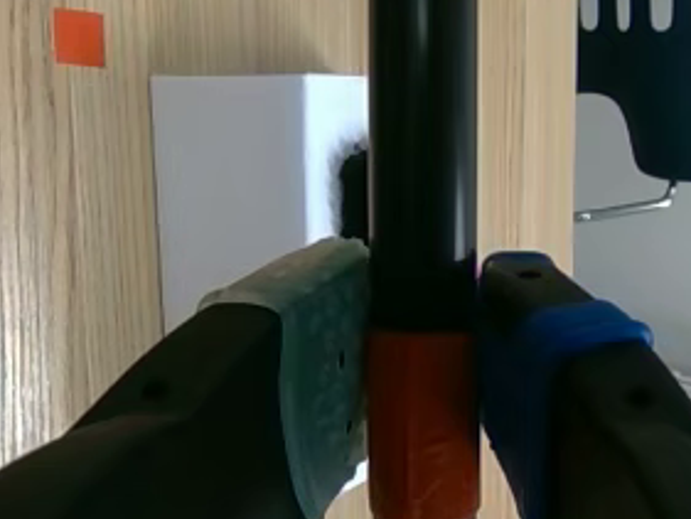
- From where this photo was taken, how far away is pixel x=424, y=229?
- About 0.113 m from the camera.
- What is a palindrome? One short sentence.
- A palindrome is a word or phrase that reads the same forwards and backwards.
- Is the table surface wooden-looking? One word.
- Yes
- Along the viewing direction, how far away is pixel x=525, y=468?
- Around 0.102 m.
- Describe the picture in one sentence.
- A robot gripper with two dark fingers holds a black and reddish-orange cylindrical object over a light wood-grain surface, with a white block-like object behind it.
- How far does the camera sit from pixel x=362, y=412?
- Somewhere near 0.122 m.
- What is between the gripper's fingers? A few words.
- A black and reddish-orange cylinder
